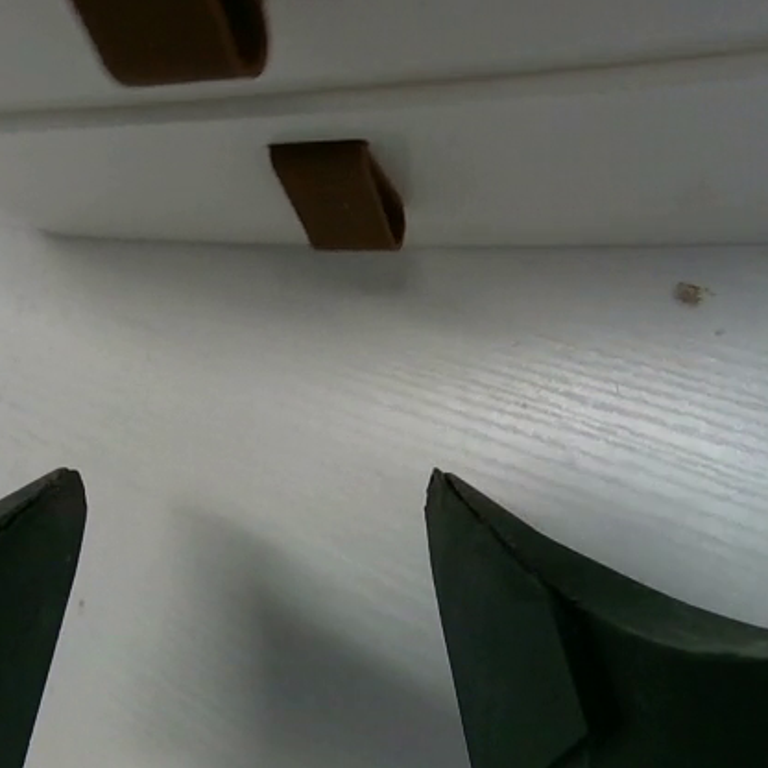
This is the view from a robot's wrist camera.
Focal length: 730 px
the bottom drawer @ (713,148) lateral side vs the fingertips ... right
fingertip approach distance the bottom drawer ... 3.0 centimetres
